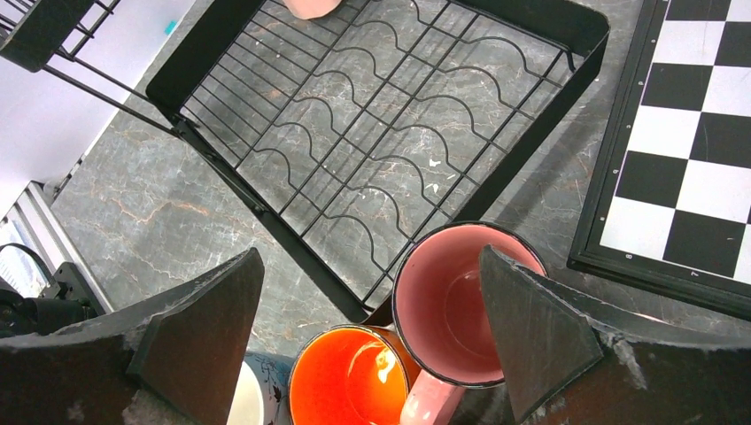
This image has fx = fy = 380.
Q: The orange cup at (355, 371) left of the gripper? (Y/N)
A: Y.
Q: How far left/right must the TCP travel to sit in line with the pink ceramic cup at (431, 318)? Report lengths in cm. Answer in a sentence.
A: The left-right offset of the pink ceramic cup at (431, 318) with respect to the end effector is 4.2 cm right.
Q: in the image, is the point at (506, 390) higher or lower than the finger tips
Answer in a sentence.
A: In the image, the point at (506, 390) appears lower than the finger tips.
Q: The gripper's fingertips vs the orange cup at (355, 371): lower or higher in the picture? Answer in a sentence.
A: The gripper's fingertips are higher in the picture.
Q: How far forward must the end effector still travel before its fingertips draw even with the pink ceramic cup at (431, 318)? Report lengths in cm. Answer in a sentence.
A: Looking down the gripper's axis, the fingertips are behind the pink ceramic cup at (431, 318) by 3.0 cm.
